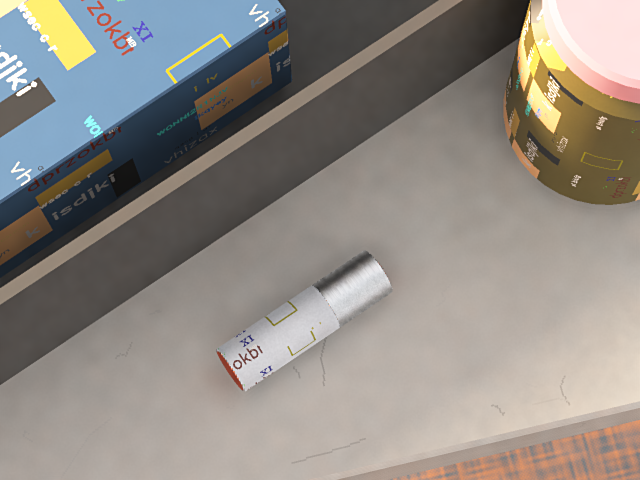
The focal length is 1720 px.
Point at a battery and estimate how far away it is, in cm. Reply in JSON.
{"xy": [304, 320], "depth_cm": 60.6}
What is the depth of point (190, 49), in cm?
58.2
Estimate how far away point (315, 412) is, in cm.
61.5
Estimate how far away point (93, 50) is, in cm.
58.2
